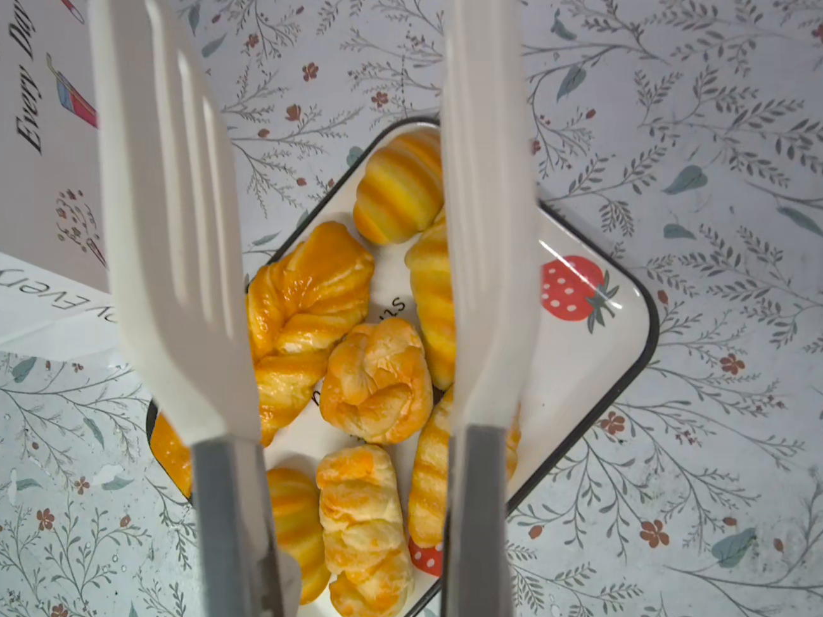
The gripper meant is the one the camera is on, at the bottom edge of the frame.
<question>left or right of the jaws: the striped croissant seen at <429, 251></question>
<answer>Right.</answer>
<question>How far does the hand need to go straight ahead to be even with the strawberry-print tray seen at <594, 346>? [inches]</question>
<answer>9.0 in.</answer>
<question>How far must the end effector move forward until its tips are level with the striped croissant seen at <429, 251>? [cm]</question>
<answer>24.7 cm.</answer>
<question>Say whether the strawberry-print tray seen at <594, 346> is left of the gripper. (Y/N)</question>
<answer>N.</answer>
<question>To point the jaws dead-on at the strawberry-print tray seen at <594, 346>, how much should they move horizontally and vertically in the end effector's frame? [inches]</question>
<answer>Right: 6.9 in, down: 1.6 in.</answer>
